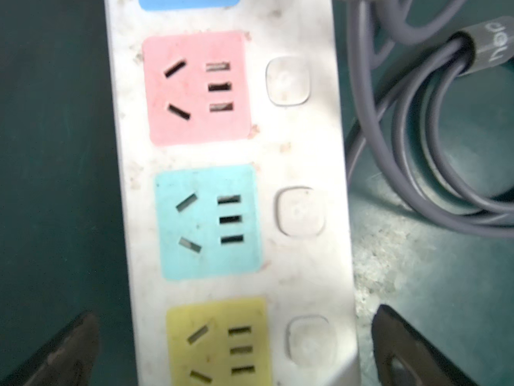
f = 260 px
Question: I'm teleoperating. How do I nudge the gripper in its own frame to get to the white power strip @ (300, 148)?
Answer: 2.5 cm to the right; 5.7 cm up; 2.0 cm forward.

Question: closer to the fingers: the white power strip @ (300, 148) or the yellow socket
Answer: The yellow socket.

